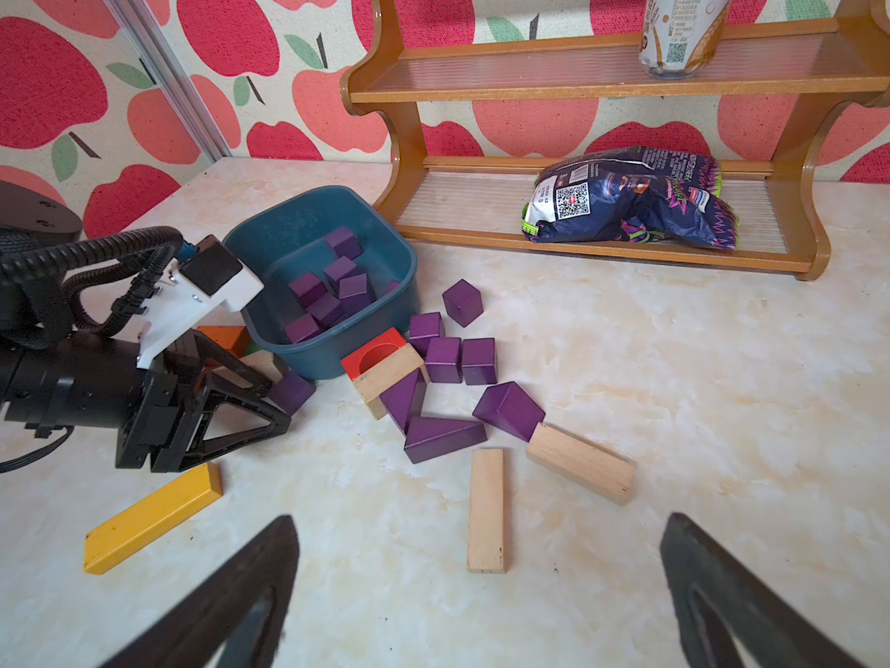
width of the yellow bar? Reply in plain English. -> About 33 millimeters, judging by the image.
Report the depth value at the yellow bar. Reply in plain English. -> It's 289 millimeters away.
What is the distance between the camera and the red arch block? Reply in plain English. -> Estimated at 357 millimeters.
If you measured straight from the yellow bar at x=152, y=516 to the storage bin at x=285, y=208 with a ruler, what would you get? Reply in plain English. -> Just about 325 millimeters.
